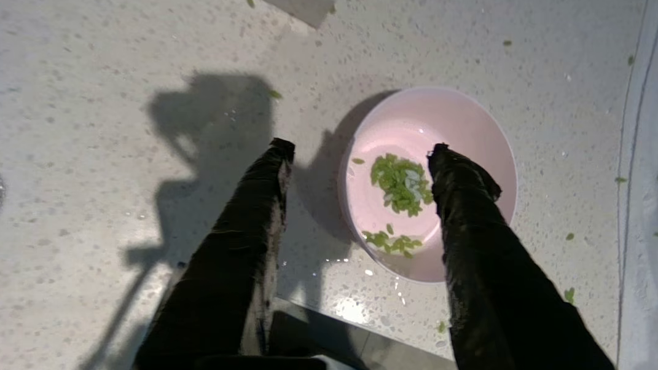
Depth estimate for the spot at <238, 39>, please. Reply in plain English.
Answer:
From the lens, the spot at <238, 39> is about 0.255 metres away.
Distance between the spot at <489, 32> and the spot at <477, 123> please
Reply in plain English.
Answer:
The estimated distance from the spot at <477, 123> to the spot at <489, 32> is 0.099 metres.
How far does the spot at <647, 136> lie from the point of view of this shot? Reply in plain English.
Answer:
From where the picture was taken, the spot at <647, 136> is about 0.360 metres away.
